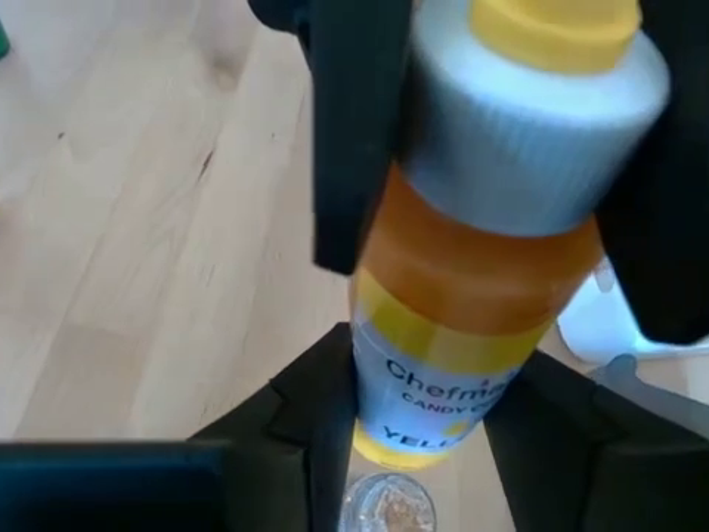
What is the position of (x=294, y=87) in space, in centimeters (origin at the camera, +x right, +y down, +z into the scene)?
(-4.6, -13.8, 37.3)

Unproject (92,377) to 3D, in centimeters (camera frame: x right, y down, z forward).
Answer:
(-13.6, 5.8, 25.3)

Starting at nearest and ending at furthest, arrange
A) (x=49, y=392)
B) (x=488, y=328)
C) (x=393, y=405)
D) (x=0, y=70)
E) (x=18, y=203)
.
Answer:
(x=488, y=328) < (x=393, y=405) < (x=49, y=392) < (x=18, y=203) < (x=0, y=70)

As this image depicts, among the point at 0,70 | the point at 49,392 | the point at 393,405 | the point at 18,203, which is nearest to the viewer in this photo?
the point at 393,405

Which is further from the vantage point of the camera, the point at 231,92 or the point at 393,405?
the point at 231,92

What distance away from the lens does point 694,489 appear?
0.137ft

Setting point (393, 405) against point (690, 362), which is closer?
point (393, 405)

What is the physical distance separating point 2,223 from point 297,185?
6.78 inches

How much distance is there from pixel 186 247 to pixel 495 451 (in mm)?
246

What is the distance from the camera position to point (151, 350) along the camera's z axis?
0.266 meters

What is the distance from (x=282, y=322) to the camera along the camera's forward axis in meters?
0.292

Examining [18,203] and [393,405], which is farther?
[18,203]

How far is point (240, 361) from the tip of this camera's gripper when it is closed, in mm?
189

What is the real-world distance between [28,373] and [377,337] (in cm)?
24.5

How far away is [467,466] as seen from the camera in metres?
0.283

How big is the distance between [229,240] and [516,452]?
0.253 meters

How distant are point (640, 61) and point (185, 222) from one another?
0.291 meters

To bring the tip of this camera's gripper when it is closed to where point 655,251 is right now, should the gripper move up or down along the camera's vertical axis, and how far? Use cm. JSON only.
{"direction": "up", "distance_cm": 1.9}

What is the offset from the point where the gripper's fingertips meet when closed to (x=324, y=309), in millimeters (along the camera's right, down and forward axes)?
(-34, 9, 194)

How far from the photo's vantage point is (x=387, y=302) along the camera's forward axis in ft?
0.214

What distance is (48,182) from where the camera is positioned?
0.291 meters

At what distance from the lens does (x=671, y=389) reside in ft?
1.135

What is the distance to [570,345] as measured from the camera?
1.091 feet

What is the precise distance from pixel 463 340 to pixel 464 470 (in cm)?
25.0

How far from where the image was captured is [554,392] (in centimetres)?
7.1

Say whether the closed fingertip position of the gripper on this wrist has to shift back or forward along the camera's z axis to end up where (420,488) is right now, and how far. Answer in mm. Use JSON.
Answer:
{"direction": "forward", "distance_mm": 113}

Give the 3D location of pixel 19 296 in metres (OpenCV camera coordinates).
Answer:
(-0.178, 0.016, 0.261)
